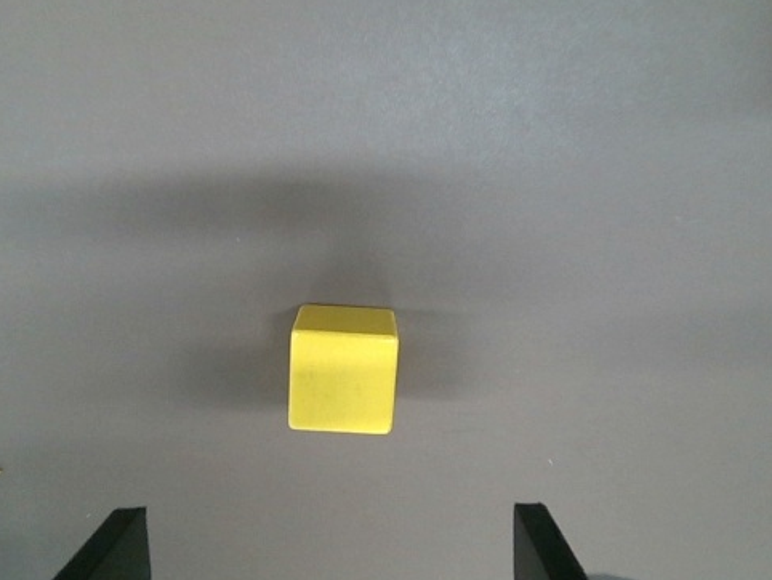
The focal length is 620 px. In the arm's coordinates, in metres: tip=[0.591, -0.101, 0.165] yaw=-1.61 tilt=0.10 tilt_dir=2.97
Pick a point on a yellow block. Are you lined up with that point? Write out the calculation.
Yellow block: at (341, 345)
Where the gripper would land: (350, 356)
Offset right in the image ≈ -0.004 m
Offset up in the image ≈ 0.005 m
Image right, in the arm's axes = (cos(yaw), sin(yaw)) = (cos(-1.61), sin(-1.61)) = (-0.039, -0.999)
Image up, in the arm's axes = (-sin(yaw), cos(yaw)) = (0.999, -0.039)
Move = offset right × image right + offset up × image up = -0.004 × (-0.039, -0.999) + 0.005 × (0.999, -0.039) = (0.005, 0.004) m
Goal = tip + move = (0.591, -0.101) + (0.005, 0.004) = (0.596, -0.097) m
Distance to move = √(0.005² + 0.004²) = 0.006 m
Lined up (within 0.02 m)? 0.006 < 0.02, so yes
